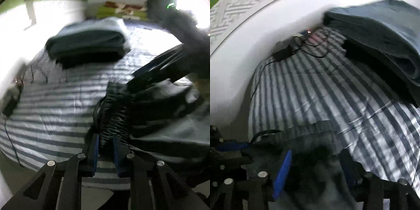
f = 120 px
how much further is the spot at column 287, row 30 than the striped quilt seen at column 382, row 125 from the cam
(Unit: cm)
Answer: 28.8 cm
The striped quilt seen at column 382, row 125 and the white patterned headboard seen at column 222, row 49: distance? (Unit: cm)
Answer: 60.0 cm
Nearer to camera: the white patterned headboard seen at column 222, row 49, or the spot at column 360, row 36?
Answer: the spot at column 360, row 36
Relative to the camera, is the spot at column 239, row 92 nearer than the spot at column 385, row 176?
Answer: no
